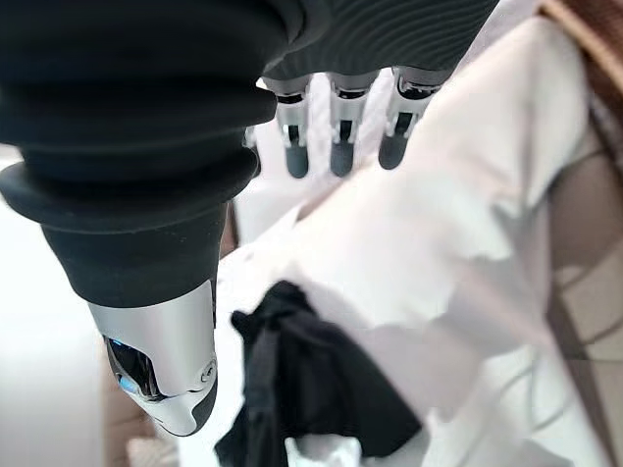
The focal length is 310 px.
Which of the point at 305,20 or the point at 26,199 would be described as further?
the point at 305,20

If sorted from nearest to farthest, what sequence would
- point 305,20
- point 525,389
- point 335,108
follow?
point 305,20 < point 335,108 < point 525,389

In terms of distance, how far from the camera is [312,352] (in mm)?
372

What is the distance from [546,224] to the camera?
1.272ft

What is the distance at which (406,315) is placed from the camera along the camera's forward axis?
0.36 m

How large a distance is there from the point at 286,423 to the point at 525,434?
0.26 metres

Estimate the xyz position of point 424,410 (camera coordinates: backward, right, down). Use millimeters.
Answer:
(-343, 127, 199)

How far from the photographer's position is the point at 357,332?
1.302ft

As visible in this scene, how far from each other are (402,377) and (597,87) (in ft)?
1.39

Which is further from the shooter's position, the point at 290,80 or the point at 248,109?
the point at 290,80

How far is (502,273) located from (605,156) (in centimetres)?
19.1

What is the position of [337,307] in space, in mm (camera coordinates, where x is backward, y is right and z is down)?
(-422, 38, 102)

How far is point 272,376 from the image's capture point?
1.272 ft

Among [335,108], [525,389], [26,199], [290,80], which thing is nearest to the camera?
[26,199]

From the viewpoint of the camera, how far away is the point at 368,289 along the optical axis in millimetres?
392

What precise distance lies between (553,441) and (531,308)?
0.463 feet

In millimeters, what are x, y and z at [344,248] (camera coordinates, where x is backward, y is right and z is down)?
(-426, 47, 21)

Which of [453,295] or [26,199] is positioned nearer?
[26,199]

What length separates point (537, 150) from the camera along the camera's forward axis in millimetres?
382

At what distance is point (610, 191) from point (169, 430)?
1.601 ft

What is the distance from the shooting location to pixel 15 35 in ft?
0.13

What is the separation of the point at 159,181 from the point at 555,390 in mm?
441

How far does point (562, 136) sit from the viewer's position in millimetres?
383
